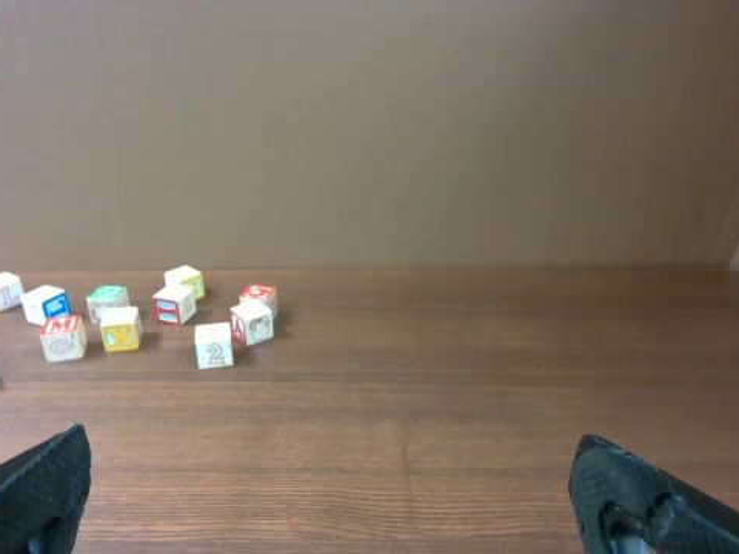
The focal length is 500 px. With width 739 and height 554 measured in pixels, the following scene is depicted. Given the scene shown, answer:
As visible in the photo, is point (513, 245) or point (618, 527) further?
point (513, 245)

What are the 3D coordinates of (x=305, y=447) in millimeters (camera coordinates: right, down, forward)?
(-46, 120, 350)

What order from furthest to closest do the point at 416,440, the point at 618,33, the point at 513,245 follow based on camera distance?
1. the point at 513,245
2. the point at 618,33
3. the point at 416,440

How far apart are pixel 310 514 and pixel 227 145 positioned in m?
0.414

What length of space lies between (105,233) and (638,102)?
646 mm

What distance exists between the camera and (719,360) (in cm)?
47.6

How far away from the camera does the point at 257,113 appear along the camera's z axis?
0.549 m

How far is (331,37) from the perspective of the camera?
1.722ft

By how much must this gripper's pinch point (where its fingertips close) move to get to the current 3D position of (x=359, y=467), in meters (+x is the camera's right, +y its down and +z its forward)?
(0.000, 0.094, 0.242)

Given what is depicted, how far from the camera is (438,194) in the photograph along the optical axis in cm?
61.2

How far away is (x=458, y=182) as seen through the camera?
608 mm

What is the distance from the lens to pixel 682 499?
0.071 meters

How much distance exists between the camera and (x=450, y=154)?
0.593 m

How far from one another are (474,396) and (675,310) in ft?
0.966

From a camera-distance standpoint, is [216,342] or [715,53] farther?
[715,53]

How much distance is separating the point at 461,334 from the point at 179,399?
0.267m

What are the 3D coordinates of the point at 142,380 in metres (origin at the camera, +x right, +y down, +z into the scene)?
(-0.192, 0.088, 0.407)

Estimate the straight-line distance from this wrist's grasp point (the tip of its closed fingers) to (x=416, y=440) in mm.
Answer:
284

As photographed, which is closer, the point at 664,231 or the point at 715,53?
the point at 715,53

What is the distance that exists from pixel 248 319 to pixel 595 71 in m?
0.463

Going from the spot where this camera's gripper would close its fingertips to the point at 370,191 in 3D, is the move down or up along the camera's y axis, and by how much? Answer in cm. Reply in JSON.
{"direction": "up", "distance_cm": 13.7}

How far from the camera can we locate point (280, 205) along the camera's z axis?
23.50 inches

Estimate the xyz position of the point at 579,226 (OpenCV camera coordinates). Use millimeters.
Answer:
(263, -63, 649)

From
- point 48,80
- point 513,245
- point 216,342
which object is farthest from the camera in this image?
point 513,245

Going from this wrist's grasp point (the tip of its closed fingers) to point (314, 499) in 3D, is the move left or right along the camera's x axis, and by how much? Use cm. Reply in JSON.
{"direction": "left", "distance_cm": 2.7}

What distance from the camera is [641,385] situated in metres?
0.435

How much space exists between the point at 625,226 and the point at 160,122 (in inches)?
22.78
